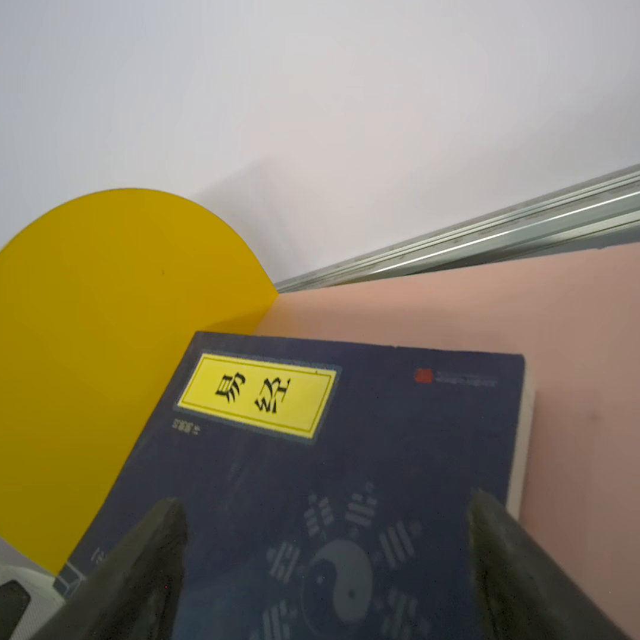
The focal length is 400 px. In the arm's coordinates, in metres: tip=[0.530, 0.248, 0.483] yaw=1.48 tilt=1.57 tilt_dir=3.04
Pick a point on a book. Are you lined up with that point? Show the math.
Book: at (324, 450)
Going straight down, the gripper lands at: (382, 603)
Gap right in the image ≈ -0.010 m
Gap up in the image ≈ 0.043 m
Image right, in the arm's axes = (cos(yaw), sin(yaw)) = (cos(1.48), sin(1.48)) = (0.091, 0.996)
Image up, in the arm's axes = (-sin(yaw), cos(yaw)) = (-0.996, 0.091)
Move = gap right × image right + gap up × image up = -0.010 × (0.091, 0.996) + 0.043 × (-0.996, 0.091) = (-0.044, -0.006) m
New position = tip + move = (0.530, 0.248) + (-0.044, -0.006) = (0.486, 0.242) m
Distance to move = √((-0.044)² + (-0.006)²) = 0.044 m
Lined up (within 0.02 m)? 0.044 ≥ 0.02, so no
